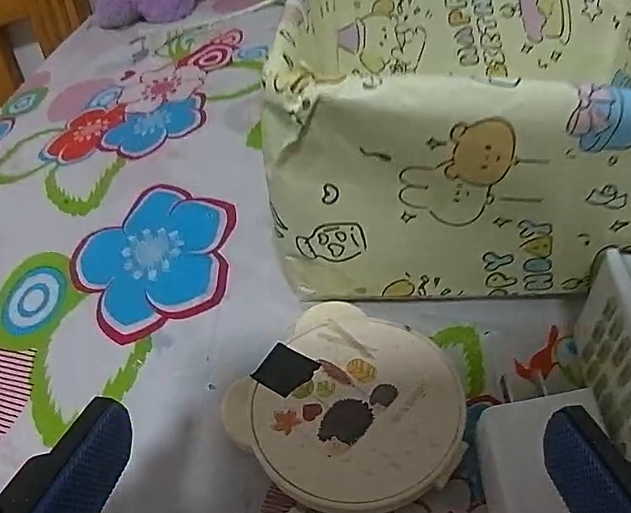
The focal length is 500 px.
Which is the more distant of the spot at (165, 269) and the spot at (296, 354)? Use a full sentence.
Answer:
Between the spot at (165, 269) and the spot at (296, 354), the one lying at greater depth is the spot at (165, 269).
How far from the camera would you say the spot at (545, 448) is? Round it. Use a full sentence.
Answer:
The distance between the lens and the spot at (545, 448) is 11 cm.
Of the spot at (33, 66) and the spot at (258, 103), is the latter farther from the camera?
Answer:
nope
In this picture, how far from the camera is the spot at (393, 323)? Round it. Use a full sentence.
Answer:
From the viewpoint of this photo, the spot at (393, 323) is 18 cm away.
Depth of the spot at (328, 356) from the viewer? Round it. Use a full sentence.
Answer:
The camera sees the spot at (328, 356) at a depth of 17 cm.
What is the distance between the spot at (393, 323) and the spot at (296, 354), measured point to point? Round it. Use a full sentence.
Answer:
A string stretched from the spot at (393, 323) to the spot at (296, 354) would measure 4 cm.
